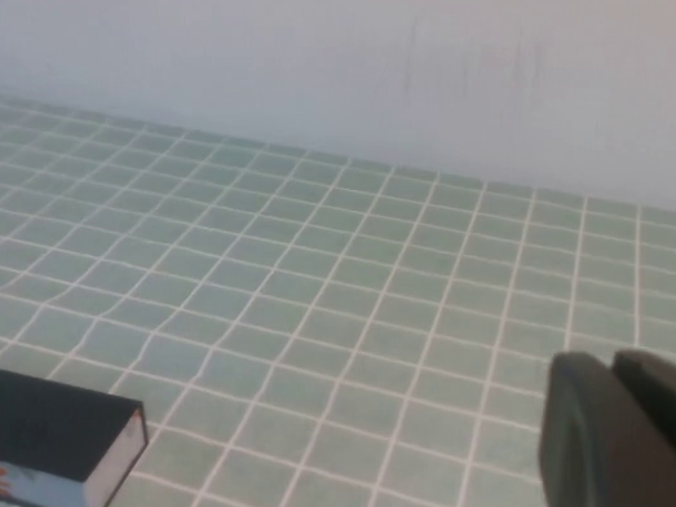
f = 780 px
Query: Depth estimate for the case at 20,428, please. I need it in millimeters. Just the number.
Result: 447
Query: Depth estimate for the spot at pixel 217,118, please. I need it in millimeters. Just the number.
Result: 863
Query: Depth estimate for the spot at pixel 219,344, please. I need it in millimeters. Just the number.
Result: 601
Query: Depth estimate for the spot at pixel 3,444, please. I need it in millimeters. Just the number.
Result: 438
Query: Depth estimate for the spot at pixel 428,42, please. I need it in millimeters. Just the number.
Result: 746
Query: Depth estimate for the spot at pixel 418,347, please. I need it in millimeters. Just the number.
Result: 604
